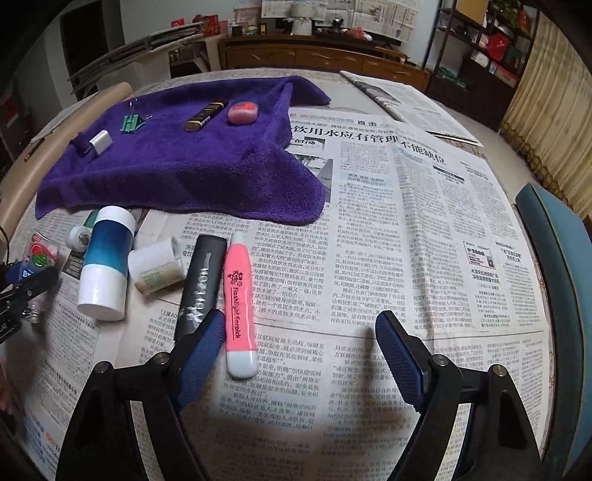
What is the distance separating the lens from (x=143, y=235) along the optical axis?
0.147m

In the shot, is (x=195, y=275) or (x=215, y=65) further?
(x=215, y=65)

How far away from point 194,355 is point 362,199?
159mm

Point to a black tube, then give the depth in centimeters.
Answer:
(202, 285), 12.1 centimeters

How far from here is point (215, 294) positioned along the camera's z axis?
123 millimetres

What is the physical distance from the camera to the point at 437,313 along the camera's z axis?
0.128m

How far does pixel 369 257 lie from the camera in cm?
14.9

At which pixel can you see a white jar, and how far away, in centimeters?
(157, 268), 11.0 centimeters

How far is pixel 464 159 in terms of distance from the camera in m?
0.240

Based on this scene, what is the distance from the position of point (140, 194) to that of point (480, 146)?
0.494 meters

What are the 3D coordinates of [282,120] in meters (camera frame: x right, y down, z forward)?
(-0.016, -0.118, 0.179)

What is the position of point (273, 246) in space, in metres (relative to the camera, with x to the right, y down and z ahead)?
(-0.018, -0.004, 0.150)

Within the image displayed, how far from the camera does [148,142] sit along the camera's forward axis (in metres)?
0.206

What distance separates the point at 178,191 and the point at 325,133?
0.166 m

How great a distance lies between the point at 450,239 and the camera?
162mm

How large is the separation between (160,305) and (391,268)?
154 millimetres

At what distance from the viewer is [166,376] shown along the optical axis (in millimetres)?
60

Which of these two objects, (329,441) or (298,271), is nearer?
(329,441)

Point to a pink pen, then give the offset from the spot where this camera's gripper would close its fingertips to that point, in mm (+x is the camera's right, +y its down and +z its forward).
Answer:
(239, 307), offset (-33, -7, -13)

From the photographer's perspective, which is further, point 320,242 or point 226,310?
point 320,242
